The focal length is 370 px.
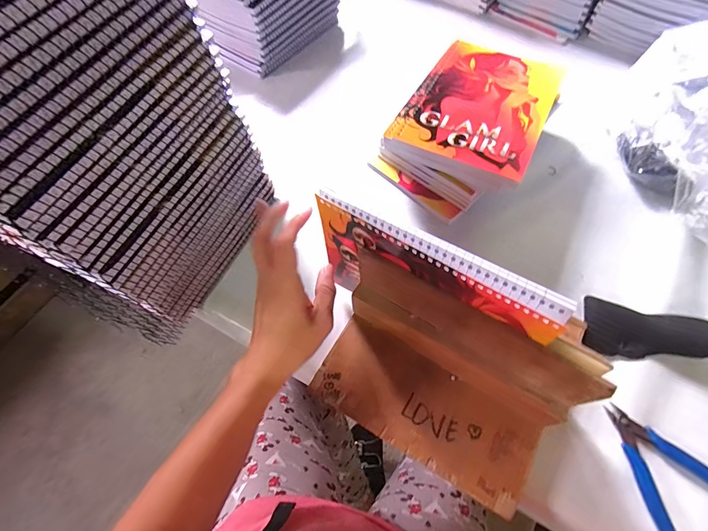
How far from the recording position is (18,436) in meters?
1.118

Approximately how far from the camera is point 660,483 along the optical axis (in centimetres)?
31.9

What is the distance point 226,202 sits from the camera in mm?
397

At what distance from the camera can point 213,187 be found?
0.368m

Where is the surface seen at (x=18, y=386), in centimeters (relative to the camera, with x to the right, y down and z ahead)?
(-102.3, 36.9, 119.1)

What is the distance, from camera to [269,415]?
1.861ft

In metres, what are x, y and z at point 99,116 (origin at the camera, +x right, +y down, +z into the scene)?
(-0.163, -0.096, 0.245)

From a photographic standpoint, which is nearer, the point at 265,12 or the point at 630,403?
the point at 630,403

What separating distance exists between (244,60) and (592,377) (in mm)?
608

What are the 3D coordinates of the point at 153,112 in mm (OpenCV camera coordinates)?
(-147, -113, 279)

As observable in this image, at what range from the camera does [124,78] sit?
0.249 m

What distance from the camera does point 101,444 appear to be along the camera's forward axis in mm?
1126

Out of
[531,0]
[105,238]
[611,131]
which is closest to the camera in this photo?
[105,238]

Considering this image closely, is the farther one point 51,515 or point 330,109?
point 51,515

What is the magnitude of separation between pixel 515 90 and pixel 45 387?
1476 millimetres

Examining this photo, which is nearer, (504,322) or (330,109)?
(504,322)

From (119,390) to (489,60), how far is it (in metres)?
1.339

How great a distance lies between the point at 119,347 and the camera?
48.81 inches

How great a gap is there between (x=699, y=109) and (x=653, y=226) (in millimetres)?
132

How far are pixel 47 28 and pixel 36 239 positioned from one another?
119mm

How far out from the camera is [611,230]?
0.432 metres

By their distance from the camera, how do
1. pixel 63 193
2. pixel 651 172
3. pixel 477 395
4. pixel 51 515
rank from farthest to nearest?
pixel 51 515
pixel 651 172
pixel 477 395
pixel 63 193

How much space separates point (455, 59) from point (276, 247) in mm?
352
